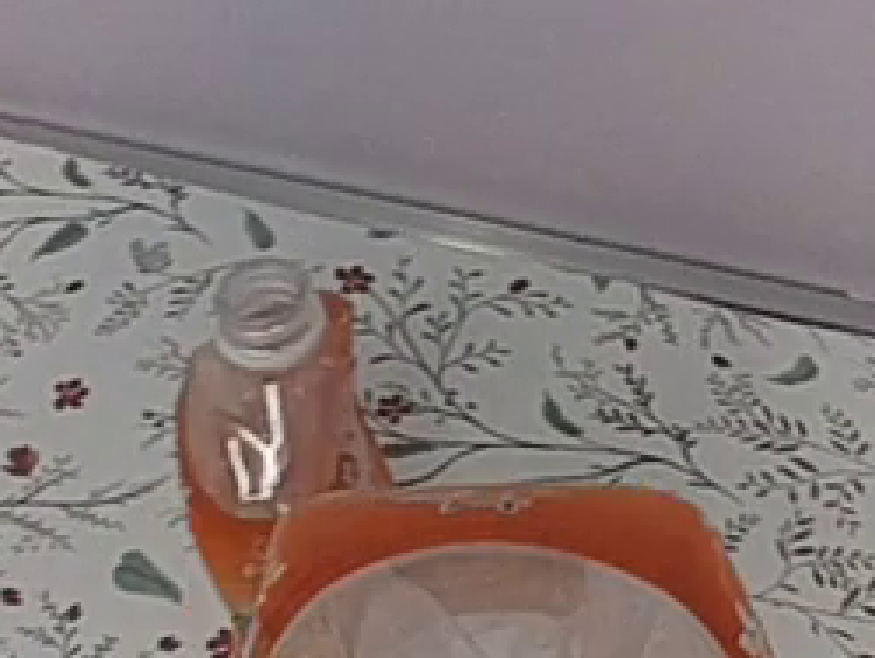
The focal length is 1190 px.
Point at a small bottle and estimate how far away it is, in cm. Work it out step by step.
Location: (274, 435)
Opposite edges: (184, 451), (359, 412)
Size in the image = √((359 − 184)² + (451 − 412)²) = 179 px
Real size ≈ 5.4 cm
Depth = focal length × real size / size in the image = 1190 × 5.4 / 179 = 35.9 cm
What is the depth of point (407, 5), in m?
0.53
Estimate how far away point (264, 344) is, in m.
0.32
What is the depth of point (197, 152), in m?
0.62
